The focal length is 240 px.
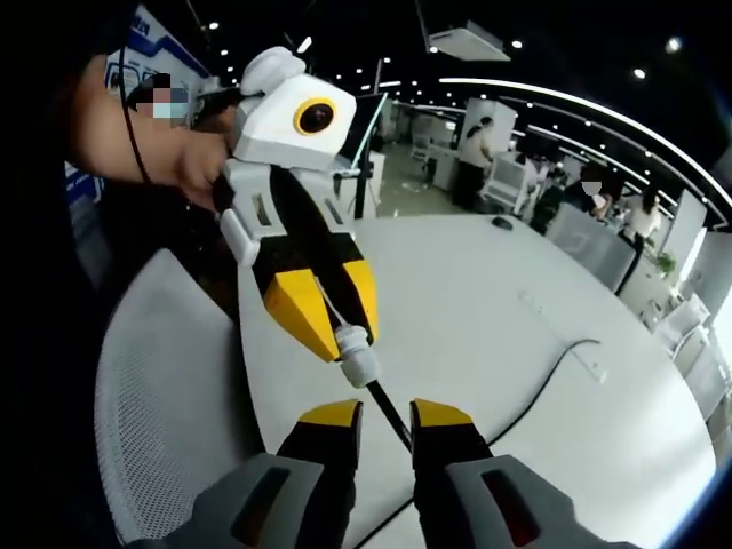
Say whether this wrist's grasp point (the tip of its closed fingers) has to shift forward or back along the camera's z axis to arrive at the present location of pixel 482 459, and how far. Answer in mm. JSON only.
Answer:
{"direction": "back", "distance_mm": 69}

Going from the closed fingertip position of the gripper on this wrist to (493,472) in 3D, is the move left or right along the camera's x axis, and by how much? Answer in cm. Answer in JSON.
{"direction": "right", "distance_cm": 2.9}

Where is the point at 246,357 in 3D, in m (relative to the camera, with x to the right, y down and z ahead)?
(-0.192, 0.107, 0.307)

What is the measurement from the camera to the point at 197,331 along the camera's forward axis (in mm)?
277

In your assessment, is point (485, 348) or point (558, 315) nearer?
point (485, 348)

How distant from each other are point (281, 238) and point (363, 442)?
0.814ft

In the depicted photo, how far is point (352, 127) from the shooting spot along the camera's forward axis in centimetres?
62.8

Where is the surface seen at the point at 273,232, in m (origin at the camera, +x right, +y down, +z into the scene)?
(-0.055, -0.027, 0.118)

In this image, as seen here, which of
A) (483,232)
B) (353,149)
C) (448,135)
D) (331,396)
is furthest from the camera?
(448,135)

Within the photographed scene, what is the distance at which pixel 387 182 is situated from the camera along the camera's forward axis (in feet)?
12.65

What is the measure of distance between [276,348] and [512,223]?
3.592 feet

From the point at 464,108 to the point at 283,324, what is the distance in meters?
6.37

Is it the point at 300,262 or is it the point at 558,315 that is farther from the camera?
the point at 558,315

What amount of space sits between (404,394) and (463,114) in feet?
20.29

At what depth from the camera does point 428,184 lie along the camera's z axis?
406.6 centimetres

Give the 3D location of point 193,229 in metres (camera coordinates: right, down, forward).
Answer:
(-0.647, -0.194, 0.660)

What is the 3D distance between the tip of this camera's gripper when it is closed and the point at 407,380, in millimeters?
215

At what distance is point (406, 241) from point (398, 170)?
14.130ft

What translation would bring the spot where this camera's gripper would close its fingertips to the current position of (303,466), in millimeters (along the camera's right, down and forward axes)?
(-25, -10, -73)

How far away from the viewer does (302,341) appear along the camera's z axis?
11.7cm

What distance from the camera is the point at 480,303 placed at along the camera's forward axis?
18.95 inches

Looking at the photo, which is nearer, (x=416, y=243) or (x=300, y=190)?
(x=300, y=190)

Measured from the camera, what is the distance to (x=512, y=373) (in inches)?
13.56

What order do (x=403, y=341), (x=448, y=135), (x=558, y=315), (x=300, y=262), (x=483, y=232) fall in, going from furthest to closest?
(x=448, y=135) > (x=483, y=232) > (x=558, y=315) > (x=403, y=341) > (x=300, y=262)

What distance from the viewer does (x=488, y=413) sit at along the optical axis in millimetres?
286

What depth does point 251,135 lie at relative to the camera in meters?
0.11

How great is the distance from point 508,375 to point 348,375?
34.0 cm
